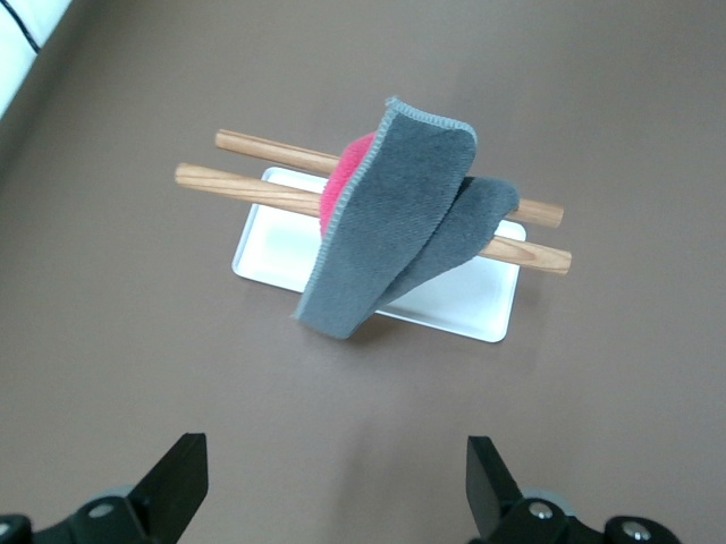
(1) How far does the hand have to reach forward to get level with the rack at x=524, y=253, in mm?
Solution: About 89 mm
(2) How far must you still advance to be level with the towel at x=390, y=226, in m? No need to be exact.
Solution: About 0.09 m
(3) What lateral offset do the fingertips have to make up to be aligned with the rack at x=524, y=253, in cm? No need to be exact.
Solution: Right by 10 cm
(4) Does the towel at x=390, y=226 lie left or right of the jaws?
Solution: Right
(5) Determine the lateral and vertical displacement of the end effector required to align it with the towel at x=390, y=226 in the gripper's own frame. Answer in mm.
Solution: Right by 24 mm and up by 83 mm
